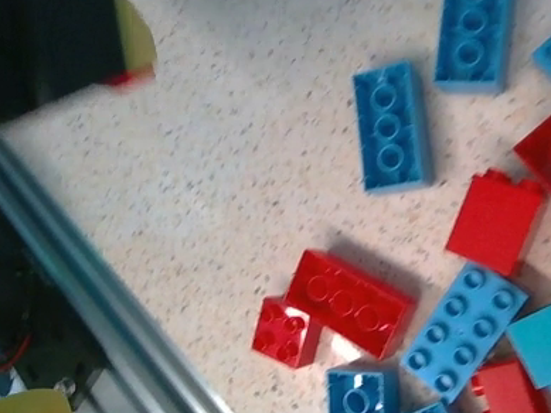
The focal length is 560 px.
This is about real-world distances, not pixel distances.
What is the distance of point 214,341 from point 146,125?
158 mm

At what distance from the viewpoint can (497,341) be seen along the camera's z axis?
24.4 cm

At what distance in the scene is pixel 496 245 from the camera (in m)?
0.235

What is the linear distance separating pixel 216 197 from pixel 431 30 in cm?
16.6

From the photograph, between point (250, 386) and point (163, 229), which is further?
point (163, 229)

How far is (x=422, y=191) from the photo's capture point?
0.945 feet

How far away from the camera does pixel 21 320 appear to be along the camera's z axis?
1.394ft

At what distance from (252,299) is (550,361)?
17.6 centimetres

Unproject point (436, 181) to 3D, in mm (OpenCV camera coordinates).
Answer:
(85, -13, 284)

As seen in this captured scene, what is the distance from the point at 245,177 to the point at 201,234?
0.159 feet

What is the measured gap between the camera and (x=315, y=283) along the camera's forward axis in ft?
0.962

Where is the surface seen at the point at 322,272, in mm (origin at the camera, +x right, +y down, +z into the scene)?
(25, 35, 292)

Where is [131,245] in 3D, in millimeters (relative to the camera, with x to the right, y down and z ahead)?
(-99, 27, 399)

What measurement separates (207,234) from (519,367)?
0.208m

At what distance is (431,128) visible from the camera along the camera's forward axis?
289 millimetres

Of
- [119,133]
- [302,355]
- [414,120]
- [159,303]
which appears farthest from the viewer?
[119,133]

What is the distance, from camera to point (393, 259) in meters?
0.294

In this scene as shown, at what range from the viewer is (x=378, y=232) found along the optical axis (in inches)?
11.79

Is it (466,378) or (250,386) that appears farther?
(250,386)

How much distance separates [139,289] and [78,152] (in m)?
0.122

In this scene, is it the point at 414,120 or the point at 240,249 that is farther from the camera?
the point at 240,249

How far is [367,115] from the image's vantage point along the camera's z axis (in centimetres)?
29.0

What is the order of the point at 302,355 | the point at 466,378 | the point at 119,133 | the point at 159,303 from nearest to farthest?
the point at 466,378 < the point at 302,355 < the point at 159,303 < the point at 119,133
